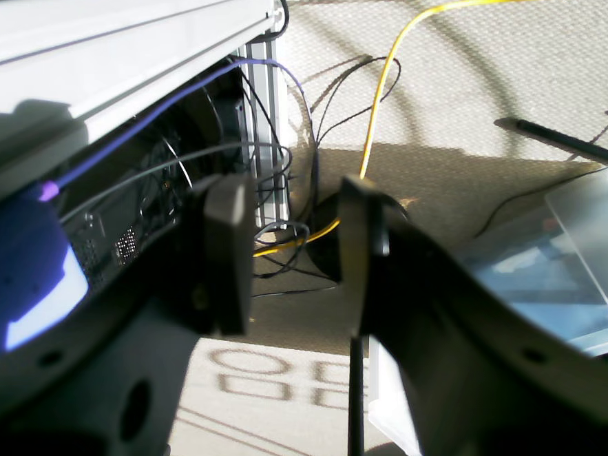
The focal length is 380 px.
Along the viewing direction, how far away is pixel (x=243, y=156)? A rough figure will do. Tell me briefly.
Depth: 0.65 metres.
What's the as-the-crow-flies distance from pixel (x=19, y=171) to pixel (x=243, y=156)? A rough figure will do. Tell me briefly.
Best guess: 0.51 metres.
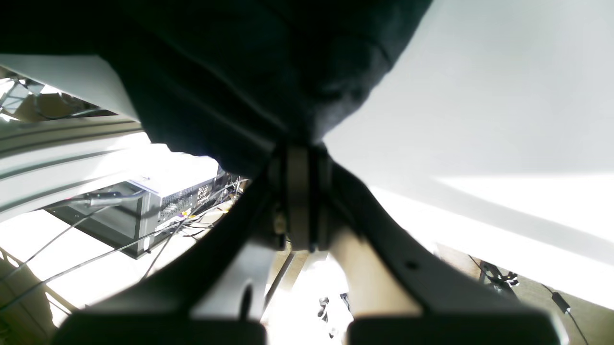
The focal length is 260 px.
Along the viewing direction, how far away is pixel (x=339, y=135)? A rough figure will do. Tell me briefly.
Depth: 0.21 metres.
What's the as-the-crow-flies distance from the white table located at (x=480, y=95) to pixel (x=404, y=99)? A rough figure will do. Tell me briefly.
Best guess: 0.05 metres.
